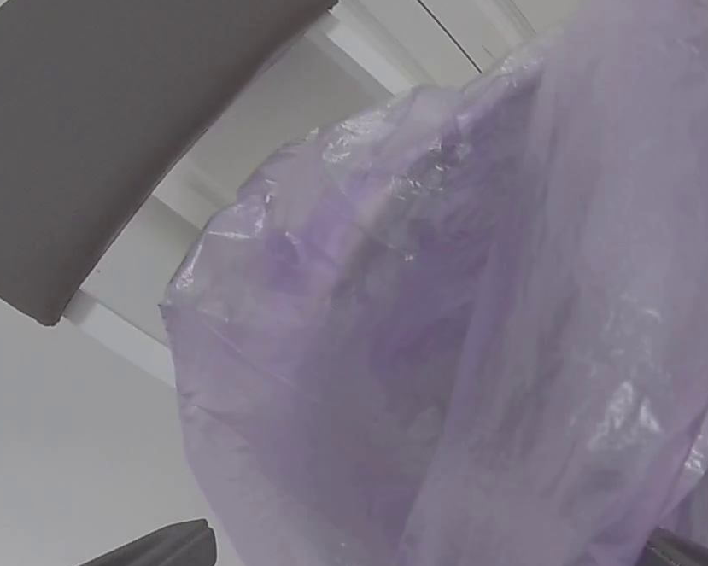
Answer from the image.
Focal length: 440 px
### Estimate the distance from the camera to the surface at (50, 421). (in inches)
19.7 inches

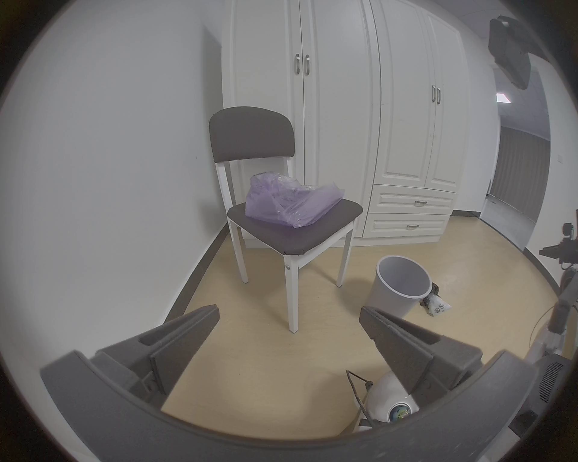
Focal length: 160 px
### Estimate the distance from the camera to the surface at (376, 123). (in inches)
25.1 inches

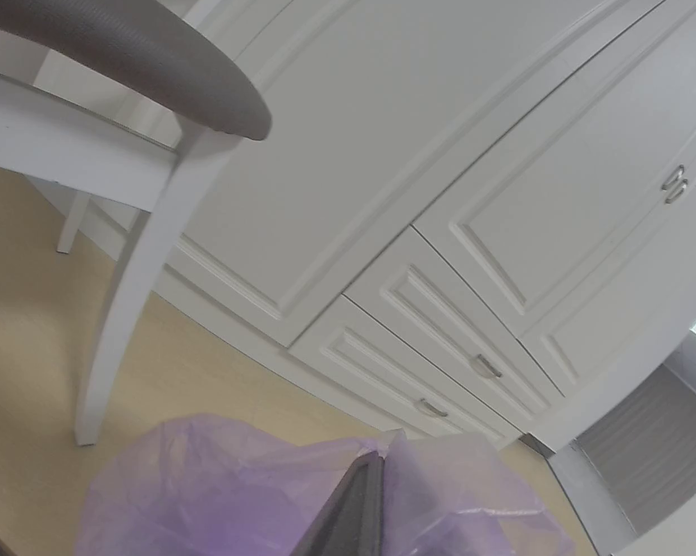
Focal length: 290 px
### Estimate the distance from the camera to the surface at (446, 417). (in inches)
28.0 inches

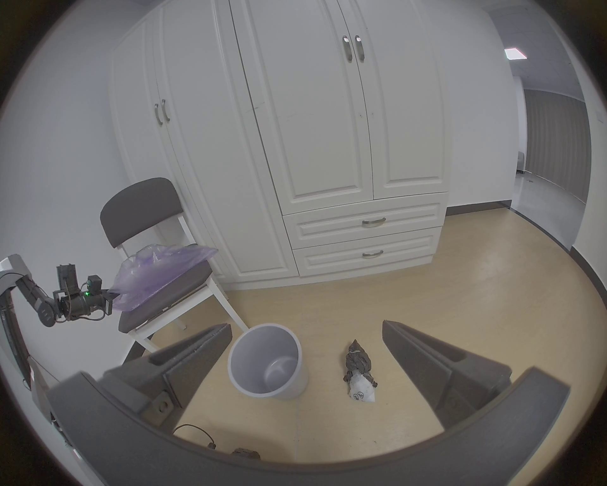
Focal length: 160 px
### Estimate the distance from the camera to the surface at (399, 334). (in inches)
2.8 inches

